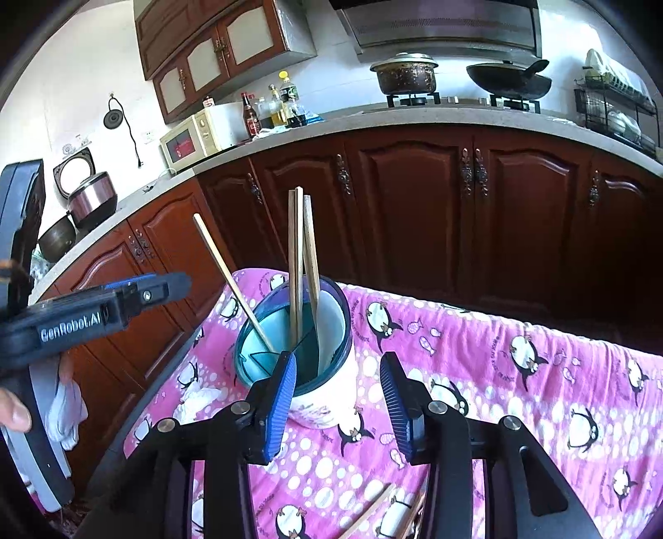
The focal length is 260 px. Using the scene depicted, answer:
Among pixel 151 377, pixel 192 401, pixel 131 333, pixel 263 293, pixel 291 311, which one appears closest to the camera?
pixel 291 311

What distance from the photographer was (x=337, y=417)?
262 millimetres

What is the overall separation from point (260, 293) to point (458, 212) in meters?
0.649

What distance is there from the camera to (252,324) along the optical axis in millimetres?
262

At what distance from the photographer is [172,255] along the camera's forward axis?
1025 mm

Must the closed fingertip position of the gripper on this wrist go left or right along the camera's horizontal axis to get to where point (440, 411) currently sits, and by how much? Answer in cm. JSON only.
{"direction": "right", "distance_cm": 3.5}

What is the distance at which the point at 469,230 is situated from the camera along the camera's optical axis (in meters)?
0.735

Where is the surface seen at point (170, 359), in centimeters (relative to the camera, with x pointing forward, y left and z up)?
(106.8, 82.6, -32.5)

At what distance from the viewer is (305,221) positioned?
23.9 centimetres

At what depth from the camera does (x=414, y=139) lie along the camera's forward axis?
2.035 feet

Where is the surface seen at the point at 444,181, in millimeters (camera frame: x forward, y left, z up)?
(670, -335, 343)

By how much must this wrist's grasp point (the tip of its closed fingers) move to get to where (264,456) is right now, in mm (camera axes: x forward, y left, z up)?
(-63, 23, -14)

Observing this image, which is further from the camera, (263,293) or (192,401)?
(263,293)

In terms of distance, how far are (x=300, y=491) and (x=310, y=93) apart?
5.150 feet

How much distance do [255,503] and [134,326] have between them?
1.051 metres

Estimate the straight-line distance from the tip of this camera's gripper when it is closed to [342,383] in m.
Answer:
0.103

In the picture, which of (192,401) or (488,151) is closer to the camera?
(192,401)

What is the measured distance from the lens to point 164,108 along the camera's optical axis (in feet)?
3.550

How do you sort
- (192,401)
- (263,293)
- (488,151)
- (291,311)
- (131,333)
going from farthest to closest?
(131,333) > (488,151) > (263,293) > (192,401) > (291,311)

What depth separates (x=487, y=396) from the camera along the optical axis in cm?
24.2

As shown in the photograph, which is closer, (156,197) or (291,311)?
(291,311)

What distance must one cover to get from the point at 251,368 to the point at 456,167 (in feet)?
2.415

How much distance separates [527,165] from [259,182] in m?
0.970

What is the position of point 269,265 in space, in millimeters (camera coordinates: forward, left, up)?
(1276, 331, 147)

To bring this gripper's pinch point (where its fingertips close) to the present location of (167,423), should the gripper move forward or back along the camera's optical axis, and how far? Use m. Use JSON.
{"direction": "back", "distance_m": 0.062}

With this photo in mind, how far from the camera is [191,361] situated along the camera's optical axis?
38.8 centimetres

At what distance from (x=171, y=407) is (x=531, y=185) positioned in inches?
39.62
